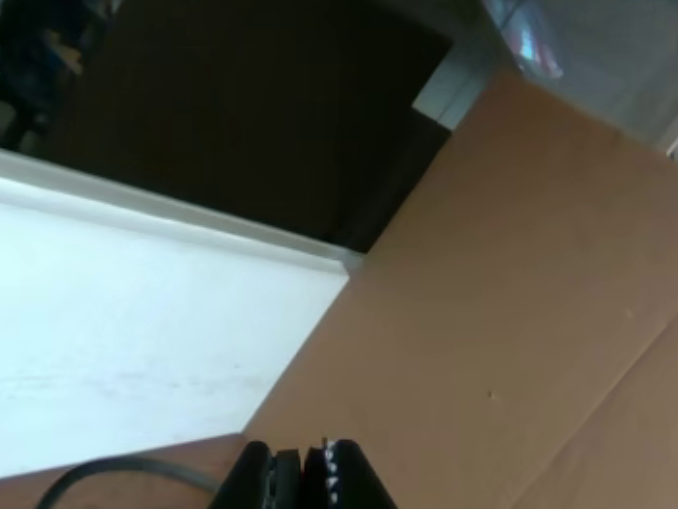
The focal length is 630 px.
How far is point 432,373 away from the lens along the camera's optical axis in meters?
0.966

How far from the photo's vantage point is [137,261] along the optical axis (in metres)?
0.663

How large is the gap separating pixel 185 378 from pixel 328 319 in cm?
27.9

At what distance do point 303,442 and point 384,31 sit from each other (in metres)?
0.671

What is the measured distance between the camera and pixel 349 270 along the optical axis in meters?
1.051

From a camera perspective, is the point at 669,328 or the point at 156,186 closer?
the point at 156,186

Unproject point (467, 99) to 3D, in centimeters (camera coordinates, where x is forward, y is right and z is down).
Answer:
(102.8, 20.6, -25.2)

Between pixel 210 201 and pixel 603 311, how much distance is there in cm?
54.4

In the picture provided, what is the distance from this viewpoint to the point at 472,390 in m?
0.936

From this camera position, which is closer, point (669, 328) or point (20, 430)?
point (20, 430)

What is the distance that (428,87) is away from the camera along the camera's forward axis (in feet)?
3.391

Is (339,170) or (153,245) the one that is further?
(339,170)

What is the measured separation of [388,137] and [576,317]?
39.5 cm

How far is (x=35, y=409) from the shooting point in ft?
2.253

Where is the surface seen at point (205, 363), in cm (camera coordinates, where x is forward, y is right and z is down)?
(89.9, -19.5, 15.7)

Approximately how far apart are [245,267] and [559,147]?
1.556 ft

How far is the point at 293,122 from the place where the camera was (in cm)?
83.5

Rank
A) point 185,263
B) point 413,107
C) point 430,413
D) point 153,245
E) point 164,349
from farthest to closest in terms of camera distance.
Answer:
point 413,107, point 430,413, point 164,349, point 185,263, point 153,245

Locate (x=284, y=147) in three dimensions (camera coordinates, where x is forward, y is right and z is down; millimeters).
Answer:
(846, -76, -145)

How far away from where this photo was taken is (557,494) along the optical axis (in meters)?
0.870

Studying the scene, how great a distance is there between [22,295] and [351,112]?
0.531 m

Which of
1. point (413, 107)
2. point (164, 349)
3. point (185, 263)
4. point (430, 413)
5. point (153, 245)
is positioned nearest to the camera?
point (153, 245)

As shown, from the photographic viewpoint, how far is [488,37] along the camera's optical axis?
1.020 meters
